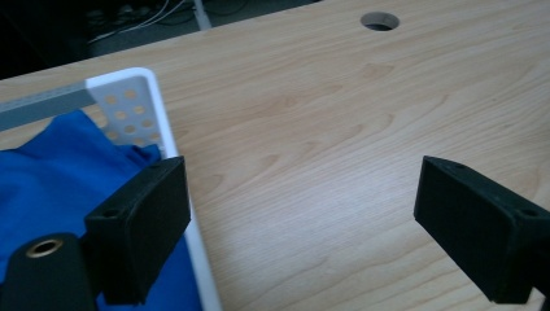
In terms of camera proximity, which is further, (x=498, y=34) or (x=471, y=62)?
(x=498, y=34)

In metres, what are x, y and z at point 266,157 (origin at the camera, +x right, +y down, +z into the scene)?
(-0.008, 0.001, 0.244)

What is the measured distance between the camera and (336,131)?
257 millimetres

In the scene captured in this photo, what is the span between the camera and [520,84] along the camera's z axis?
0.282 metres

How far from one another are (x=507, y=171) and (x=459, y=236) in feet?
0.654

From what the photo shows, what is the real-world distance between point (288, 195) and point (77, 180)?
15.1 cm

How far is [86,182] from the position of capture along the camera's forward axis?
0.640ft

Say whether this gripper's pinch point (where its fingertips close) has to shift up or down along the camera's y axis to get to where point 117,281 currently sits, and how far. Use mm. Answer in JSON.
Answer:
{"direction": "down", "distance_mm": 22}

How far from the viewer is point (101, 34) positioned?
160.9 cm

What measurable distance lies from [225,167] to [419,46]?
271mm

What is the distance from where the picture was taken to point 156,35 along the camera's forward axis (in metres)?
1.568

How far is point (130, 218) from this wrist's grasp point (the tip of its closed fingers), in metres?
0.066

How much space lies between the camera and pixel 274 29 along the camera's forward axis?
36.9 centimetres

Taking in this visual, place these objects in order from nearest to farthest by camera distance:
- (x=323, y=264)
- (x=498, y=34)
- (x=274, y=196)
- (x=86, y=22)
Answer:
(x=323, y=264)
(x=274, y=196)
(x=498, y=34)
(x=86, y=22)

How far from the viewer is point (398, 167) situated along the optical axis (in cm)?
23.0

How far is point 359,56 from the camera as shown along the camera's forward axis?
0.324 metres

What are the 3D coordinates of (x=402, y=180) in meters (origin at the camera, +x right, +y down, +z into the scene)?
(0.101, 0.020, 0.223)

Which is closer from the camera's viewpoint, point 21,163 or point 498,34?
point 21,163

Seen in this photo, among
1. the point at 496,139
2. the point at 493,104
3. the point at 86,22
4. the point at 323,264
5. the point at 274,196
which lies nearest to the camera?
the point at 323,264

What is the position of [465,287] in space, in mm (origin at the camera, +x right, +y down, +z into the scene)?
(119, 83, 175)

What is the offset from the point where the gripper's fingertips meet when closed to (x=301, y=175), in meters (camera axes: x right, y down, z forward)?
(0.012, 0.009, 0.118)

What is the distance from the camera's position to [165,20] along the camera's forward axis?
1.669 meters

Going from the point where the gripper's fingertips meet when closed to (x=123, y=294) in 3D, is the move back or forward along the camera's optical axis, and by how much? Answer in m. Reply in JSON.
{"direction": "back", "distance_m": 0.047}

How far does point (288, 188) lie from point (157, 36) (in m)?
1.647

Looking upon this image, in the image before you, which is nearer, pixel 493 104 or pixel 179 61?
pixel 493 104

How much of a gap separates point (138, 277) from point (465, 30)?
42.8 cm

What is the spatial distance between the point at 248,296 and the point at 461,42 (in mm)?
361
